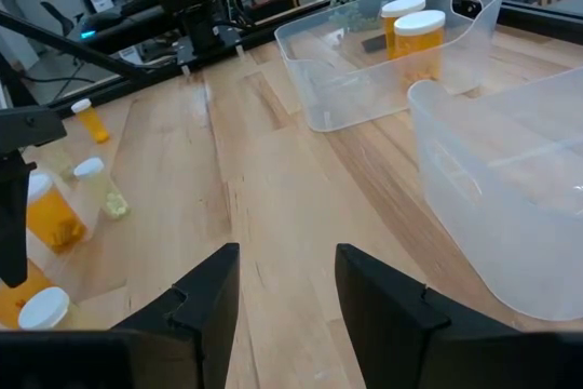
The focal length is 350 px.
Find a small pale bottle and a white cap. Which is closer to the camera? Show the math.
Small pale bottle: pixel (92, 173), depth ≈ 32.1 cm
White cap: pixel (43, 311), depth ≈ 19.3 cm
Depths: 19.3 < 32.1
Answer: white cap
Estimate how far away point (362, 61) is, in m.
0.47
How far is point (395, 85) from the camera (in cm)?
33.4
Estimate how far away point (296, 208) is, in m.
0.29
